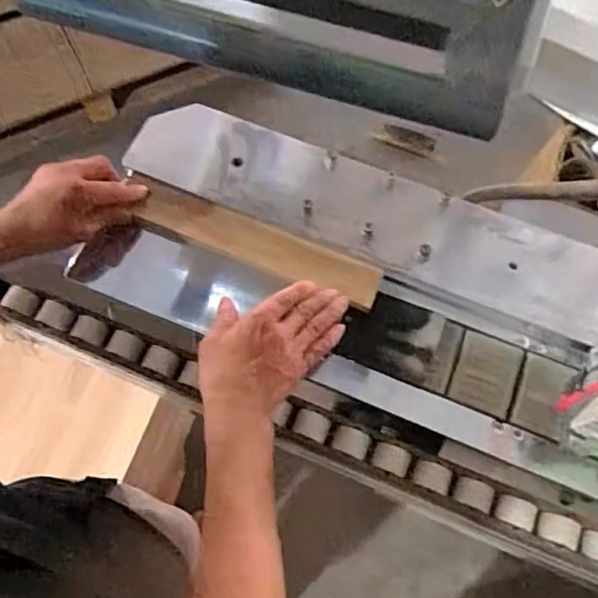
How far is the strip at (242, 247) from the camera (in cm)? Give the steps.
Edges: (147, 201), (376, 292)
Real span ≈ 26.6 cm
Apparent span = √((376 - 147)² + (292 - 201)²) = 246 px
Focal length ≈ 590 px
Distance from the camera = focal length × real span / apparent span = 590 × 26.6 / 246 = 63.8 cm
